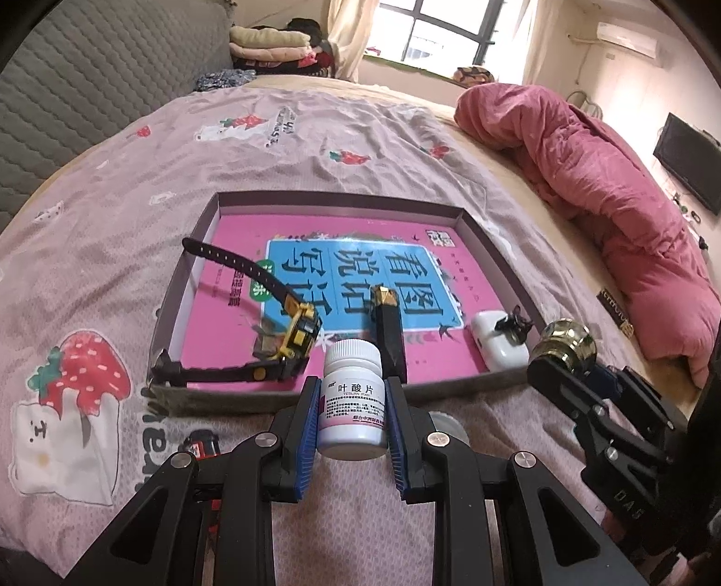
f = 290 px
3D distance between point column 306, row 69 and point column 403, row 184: 159 cm
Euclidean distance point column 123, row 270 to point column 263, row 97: 70 cm
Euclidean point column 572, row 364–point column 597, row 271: 51 cm
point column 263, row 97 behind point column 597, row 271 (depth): 20 cm
